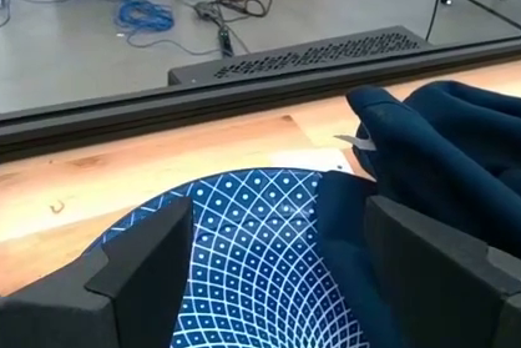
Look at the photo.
the blue patterned plate at (240,243) offset left or right of the fingertips - Left: 1.2cm
the black frame rail at (91,116) L-R distance from jaws - Left: 10.5cm
gripper-frame vertical shift to the blue patterned plate at (240,243) - Down: 5.6cm
the black frame rail at (91,116) along-axis offset from the gripper tips - 14.3cm
